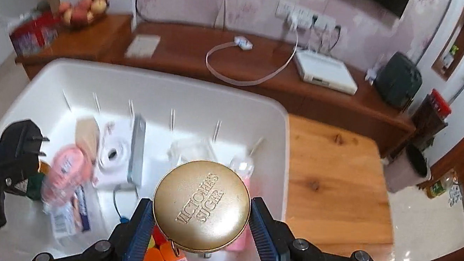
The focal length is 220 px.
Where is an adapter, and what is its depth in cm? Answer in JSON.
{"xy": [21, 150], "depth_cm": 11.9}
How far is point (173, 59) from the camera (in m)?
0.828
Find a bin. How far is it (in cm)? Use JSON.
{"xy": [280, 123], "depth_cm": 21.2}
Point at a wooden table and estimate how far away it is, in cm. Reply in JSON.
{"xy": [333, 187], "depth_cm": 26.6}
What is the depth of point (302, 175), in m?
0.273
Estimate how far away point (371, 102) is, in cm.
86.4
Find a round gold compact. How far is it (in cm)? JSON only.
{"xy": [202, 208], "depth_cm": 10.9}
